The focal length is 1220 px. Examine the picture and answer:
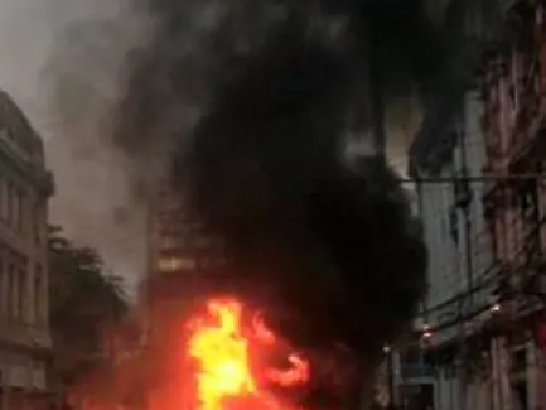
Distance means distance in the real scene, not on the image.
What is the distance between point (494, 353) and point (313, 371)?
21582 mm

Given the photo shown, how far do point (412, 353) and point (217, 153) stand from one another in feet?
138

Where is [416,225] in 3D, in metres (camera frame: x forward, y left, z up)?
(22.09, -2.59, -0.37)

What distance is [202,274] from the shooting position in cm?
1895

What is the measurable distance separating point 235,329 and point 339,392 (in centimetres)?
227

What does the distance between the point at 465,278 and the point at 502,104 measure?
10486 mm

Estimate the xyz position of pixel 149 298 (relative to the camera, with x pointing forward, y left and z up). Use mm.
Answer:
(21673, 2210, -1670)

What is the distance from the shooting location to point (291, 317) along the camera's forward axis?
60.3 feet

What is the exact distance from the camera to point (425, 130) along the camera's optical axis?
2784cm

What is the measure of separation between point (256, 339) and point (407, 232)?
12.1 ft

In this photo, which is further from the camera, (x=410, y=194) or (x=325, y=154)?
(x=410, y=194)

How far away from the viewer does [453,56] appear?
2093 centimetres

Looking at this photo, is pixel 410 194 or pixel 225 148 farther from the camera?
pixel 410 194

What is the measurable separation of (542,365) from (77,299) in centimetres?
4559

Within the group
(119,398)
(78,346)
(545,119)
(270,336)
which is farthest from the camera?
(78,346)

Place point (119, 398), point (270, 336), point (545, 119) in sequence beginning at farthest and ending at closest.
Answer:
point (545, 119)
point (119, 398)
point (270, 336)

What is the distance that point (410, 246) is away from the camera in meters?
20.3

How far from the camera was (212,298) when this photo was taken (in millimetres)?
18731

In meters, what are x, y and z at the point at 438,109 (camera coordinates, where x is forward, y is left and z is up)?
(23.87, -3.20, 1.85)

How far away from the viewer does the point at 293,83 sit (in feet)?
59.8

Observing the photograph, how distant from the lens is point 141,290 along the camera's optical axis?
2279 centimetres

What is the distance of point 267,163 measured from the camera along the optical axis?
18.3 metres
